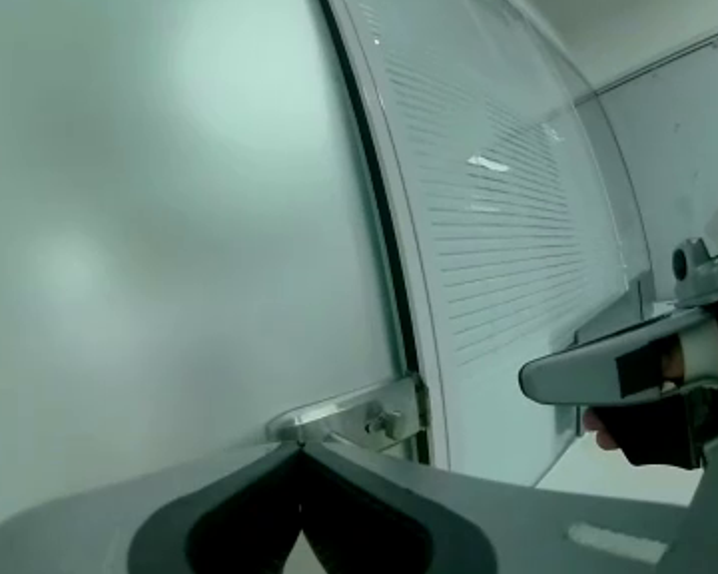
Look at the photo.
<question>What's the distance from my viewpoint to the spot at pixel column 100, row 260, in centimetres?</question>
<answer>18.9 centimetres.</answer>
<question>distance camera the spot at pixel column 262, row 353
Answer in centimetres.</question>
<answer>26.0 centimetres.</answer>
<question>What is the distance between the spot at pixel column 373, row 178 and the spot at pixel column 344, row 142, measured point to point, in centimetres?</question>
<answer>5.8 centimetres.</answer>
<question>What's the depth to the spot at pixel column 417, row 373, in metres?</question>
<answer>0.350 metres.</answer>
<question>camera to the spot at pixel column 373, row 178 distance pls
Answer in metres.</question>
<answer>0.374 metres.</answer>
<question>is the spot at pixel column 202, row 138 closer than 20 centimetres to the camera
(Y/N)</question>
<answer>N.</answer>
